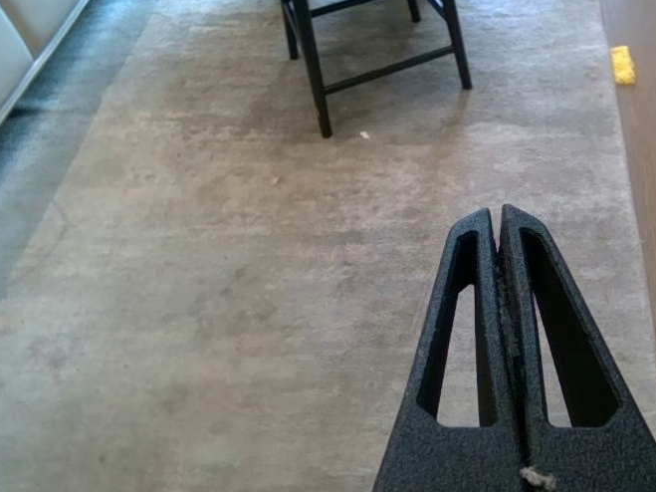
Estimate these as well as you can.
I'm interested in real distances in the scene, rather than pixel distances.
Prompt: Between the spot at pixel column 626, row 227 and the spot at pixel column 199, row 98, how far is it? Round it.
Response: Roughly 124 cm in a straight line.

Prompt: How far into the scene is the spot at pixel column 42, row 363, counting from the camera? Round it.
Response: Estimated at 146 cm.

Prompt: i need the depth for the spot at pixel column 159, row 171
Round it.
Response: Close to 177 cm.

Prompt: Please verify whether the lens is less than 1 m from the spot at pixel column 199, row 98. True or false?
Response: false

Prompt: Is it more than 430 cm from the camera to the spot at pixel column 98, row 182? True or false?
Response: false

